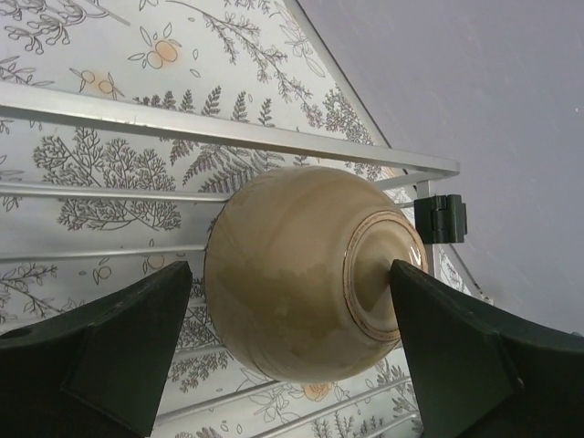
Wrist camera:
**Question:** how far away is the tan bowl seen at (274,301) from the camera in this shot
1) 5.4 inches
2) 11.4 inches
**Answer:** 1

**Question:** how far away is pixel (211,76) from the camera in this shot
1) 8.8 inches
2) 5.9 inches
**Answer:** 1

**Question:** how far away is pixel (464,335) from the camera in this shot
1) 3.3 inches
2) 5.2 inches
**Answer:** 1

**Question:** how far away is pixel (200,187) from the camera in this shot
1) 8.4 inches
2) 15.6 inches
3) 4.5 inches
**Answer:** 1

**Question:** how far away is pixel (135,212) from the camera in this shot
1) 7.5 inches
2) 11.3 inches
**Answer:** 1

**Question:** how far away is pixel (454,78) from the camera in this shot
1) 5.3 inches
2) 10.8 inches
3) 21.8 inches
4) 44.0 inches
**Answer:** 2

